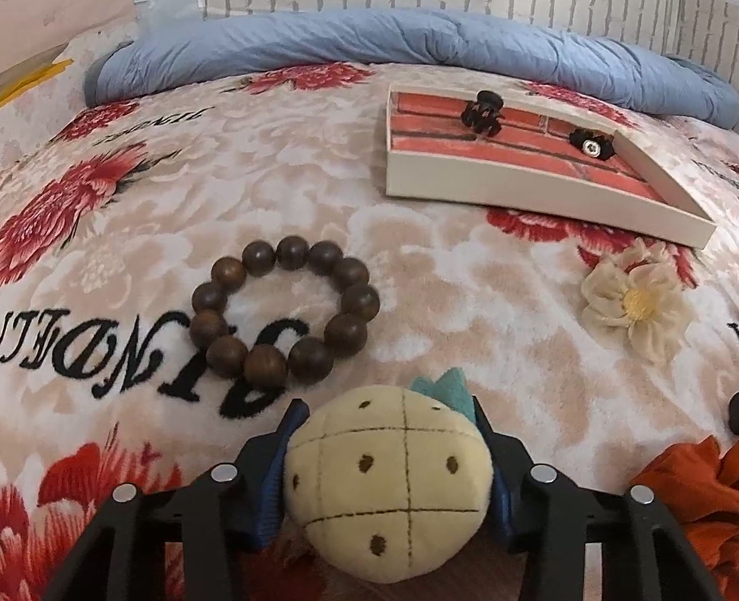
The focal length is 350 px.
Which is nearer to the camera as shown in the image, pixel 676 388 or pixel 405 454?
pixel 405 454

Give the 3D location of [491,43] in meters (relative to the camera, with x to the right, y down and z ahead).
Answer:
(0.276, -0.610, 0.629)

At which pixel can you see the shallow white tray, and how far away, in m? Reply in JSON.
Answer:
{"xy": [496, 190], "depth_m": 0.230}

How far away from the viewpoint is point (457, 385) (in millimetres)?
101

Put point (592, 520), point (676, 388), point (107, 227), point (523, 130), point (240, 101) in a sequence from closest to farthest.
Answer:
point (592, 520)
point (676, 388)
point (107, 227)
point (523, 130)
point (240, 101)

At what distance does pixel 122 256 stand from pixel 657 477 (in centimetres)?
32.2

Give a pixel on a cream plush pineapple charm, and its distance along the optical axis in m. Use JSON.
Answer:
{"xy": [388, 486], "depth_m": 0.067}

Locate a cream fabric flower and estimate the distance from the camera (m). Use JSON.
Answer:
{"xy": [633, 298], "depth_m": 0.154}

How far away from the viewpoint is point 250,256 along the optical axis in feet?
0.608

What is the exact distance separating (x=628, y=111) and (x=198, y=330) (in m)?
1.056

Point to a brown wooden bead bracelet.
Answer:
(285, 312)

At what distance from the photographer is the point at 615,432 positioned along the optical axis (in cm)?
12.3

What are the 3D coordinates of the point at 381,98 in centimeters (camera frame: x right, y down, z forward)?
(1.5, -28.7, 44.0)

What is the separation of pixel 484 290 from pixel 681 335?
145 mm

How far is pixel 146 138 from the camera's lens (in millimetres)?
386

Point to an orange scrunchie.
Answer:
[712,503]

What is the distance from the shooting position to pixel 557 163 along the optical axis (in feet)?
1.020

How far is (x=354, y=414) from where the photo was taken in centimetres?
8.4

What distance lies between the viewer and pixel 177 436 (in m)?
0.121

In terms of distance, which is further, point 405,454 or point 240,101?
point 240,101

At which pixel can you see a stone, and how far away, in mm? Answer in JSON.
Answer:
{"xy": [590, 145], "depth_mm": 346}

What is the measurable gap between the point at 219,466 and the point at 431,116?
41.7 cm

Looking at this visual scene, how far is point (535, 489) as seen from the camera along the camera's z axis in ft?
0.213
